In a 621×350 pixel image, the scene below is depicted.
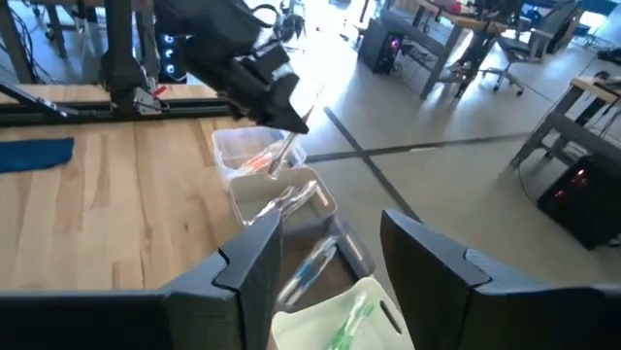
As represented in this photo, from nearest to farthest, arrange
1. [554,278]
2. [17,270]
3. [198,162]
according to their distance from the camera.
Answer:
[17,270] → [198,162] → [554,278]

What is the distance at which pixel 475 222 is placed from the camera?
212.1 centimetres

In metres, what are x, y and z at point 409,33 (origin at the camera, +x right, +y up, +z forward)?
(1.119, 1.522, 3.457)

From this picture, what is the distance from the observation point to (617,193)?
1.995 meters

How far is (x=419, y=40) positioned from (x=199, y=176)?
3358 mm

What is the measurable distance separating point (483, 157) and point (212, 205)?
276.6 cm

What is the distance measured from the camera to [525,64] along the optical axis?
16.330 feet

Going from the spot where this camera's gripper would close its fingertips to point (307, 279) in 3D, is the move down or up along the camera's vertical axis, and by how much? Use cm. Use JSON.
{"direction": "down", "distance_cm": 17.5}

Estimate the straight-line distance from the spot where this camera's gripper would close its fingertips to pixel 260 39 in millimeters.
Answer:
359

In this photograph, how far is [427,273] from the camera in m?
0.075

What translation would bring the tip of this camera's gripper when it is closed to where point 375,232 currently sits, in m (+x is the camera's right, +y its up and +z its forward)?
(0.380, -0.338, 1.740)

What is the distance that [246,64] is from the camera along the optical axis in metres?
0.426

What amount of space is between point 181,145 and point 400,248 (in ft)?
2.554

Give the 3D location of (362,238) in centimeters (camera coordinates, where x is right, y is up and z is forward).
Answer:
(30.7, -37.9, 179.5)

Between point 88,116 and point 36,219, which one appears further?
point 88,116

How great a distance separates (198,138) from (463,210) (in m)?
1.968

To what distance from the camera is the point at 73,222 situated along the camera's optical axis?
1.860 ft

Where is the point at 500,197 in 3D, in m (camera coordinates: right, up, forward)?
(1.466, -0.199, 2.392)

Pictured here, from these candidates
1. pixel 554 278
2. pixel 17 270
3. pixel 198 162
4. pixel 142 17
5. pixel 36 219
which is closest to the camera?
pixel 17 270

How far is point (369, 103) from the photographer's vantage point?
10.146ft

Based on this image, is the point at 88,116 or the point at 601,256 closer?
the point at 88,116

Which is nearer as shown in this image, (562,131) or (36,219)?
(36,219)

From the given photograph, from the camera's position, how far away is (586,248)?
84.80 inches

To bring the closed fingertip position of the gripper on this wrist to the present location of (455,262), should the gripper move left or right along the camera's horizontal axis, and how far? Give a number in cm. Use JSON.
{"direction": "right", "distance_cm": 2.2}

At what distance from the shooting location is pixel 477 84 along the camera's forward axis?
413.5 cm

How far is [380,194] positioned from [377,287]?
164.0 centimetres

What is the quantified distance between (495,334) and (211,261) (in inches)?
2.21
